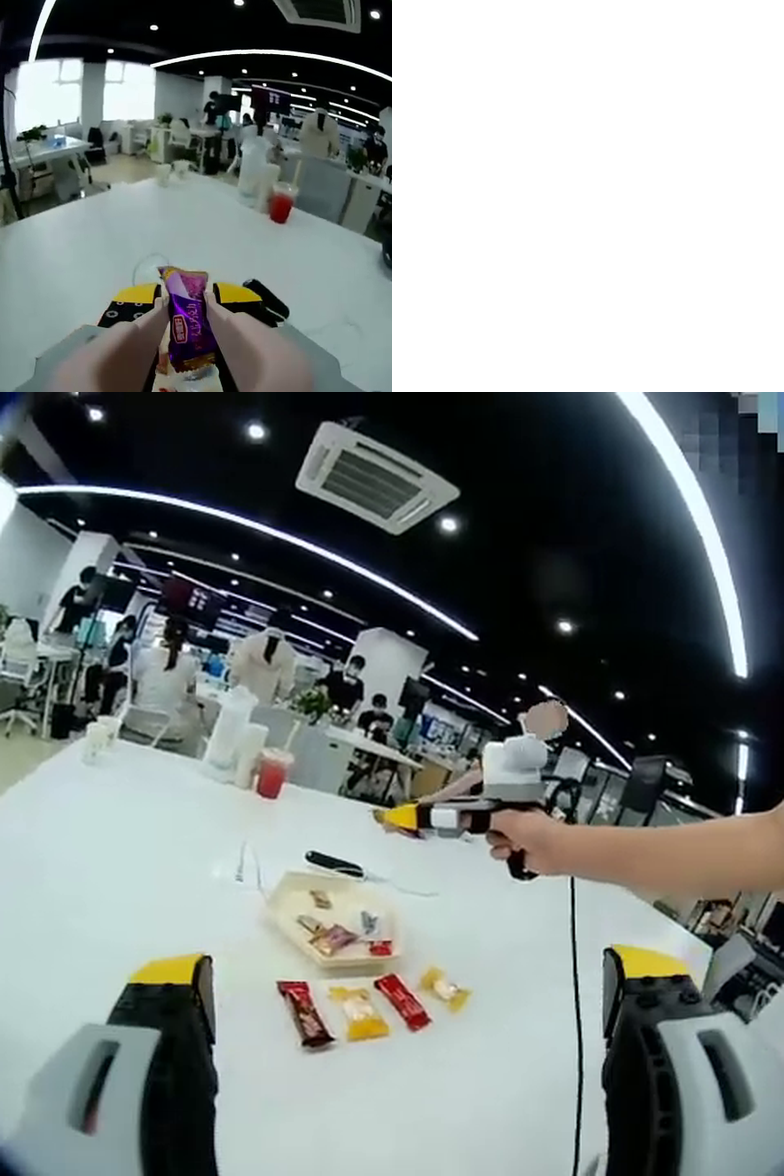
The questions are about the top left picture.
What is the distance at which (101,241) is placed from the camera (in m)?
0.435

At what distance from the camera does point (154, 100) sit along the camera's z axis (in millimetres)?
5148

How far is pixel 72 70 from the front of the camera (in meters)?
3.037

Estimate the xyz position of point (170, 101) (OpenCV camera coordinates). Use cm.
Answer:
(-79.5, -307.2, 550.5)

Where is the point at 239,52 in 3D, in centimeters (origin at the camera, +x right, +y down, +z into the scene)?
(92.7, -290.2, 291.3)

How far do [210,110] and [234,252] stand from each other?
4.112 metres

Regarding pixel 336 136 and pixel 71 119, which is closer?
pixel 336 136

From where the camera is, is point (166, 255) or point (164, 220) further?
point (164, 220)

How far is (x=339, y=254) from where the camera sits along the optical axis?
44.2 cm

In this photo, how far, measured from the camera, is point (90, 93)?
366.8 cm

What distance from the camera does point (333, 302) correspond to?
11.27 inches

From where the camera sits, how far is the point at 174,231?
517 mm

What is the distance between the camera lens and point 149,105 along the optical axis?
5093 mm

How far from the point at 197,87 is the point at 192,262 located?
6.953 meters

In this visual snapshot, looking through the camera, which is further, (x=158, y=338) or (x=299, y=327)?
(x=299, y=327)

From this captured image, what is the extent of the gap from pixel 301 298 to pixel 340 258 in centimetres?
24.4

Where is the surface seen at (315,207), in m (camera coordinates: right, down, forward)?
(0.829, 0.082, 1.111)

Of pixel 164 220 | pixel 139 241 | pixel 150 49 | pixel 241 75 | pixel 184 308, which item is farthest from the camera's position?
pixel 241 75

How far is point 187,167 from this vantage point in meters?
0.904

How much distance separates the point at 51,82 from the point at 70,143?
111.69 inches

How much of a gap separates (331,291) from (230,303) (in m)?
0.423

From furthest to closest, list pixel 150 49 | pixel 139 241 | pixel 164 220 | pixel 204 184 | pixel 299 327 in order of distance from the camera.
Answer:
pixel 150 49
pixel 204 184
pixel 164 220
pixel 139 241
pixel 299 327

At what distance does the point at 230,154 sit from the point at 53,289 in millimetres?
4165
